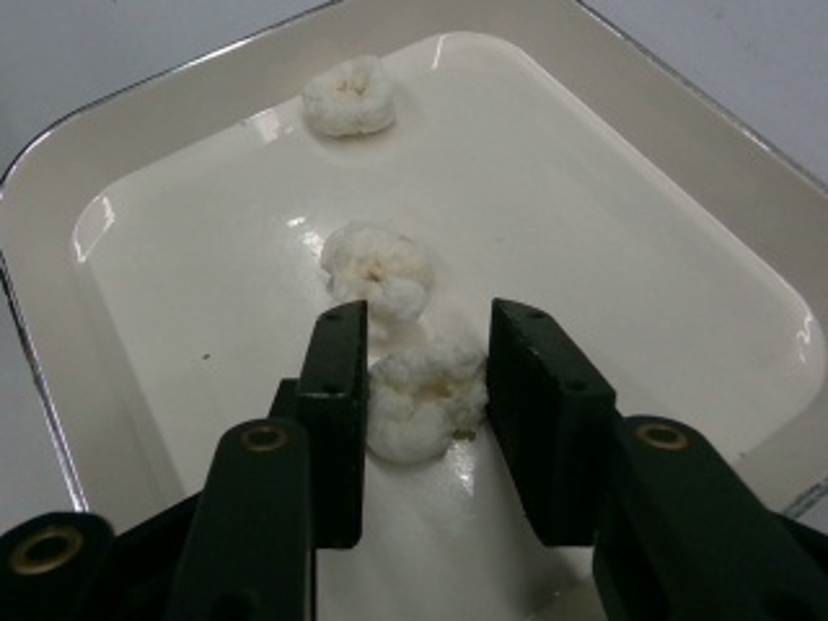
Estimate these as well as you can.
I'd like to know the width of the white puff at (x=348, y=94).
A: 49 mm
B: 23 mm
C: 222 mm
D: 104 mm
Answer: B
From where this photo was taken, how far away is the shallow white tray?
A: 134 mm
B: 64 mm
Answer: A
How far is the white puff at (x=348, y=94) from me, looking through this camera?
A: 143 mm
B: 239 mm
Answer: A
